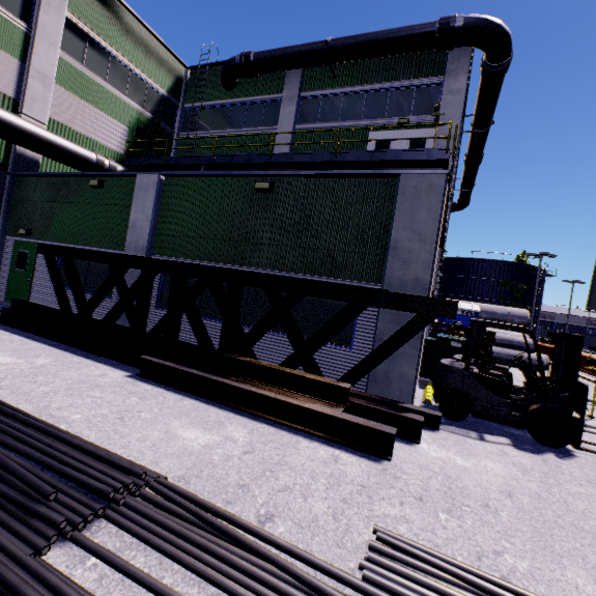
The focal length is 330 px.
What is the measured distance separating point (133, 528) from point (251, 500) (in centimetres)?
112

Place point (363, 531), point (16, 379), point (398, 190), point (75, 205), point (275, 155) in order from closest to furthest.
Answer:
point (363, 531)
point (16, 379)
point (398, 190)
point (75, 205)
point (275, 155)

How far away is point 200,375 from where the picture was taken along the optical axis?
6.06m

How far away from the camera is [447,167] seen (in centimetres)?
1282

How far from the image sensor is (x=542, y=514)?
4.04m

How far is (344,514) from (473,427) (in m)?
4.72

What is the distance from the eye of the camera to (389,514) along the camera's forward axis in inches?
139

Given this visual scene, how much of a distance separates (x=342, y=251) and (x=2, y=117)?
1327 cm

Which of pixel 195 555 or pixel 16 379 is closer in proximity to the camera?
pixel 195 555

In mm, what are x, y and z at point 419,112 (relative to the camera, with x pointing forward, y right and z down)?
(15164, 5598, -8582)

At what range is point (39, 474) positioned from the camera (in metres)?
3.03

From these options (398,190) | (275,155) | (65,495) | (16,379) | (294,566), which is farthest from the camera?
(275,155)

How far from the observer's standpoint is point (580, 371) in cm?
2152

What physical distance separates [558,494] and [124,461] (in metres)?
5.48

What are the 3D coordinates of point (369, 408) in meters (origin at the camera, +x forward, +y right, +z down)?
(5.87, 1.25, 1.93)

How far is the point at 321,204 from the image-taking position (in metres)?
8.07

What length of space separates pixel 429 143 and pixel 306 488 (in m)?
15.4

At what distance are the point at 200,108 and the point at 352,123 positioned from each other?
9291mm

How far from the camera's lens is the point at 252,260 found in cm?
874

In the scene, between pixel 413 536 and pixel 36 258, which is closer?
pixel 413 536

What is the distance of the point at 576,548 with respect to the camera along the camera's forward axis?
3.50 meters

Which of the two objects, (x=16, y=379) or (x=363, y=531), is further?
(x=16, y=379)

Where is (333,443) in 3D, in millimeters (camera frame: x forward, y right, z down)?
(5053, 531, 2173)
